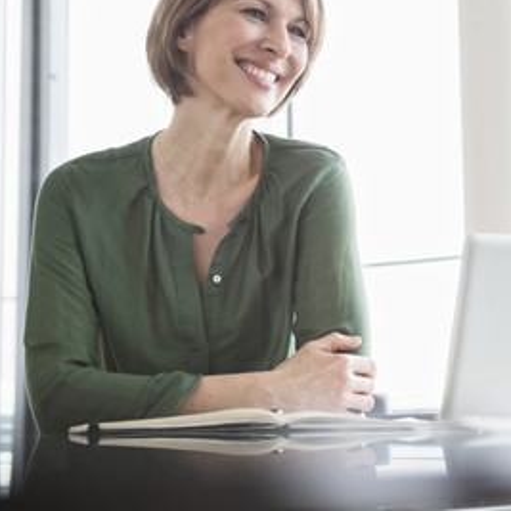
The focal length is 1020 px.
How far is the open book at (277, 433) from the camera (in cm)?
95.4
